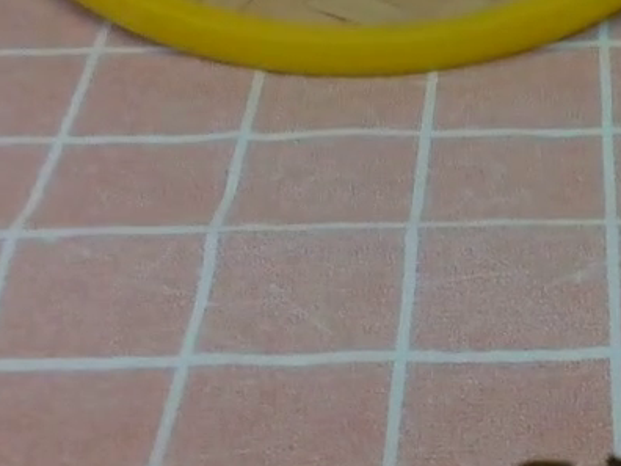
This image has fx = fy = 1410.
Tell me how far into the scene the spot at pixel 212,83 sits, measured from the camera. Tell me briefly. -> That's 0.395 m.
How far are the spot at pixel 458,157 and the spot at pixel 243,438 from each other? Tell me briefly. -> They're about 0.098 m apart.
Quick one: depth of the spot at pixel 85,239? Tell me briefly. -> Depth: 0.355 m.
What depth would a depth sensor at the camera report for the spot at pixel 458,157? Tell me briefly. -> Approximately 0.360 m.
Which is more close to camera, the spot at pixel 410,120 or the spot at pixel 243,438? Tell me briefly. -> That would be the spot at pixel 243,438.
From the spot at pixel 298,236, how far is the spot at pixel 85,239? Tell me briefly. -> They're about 0.051 m apart.
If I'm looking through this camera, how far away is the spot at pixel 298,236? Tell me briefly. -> Maybe 0.346 m.
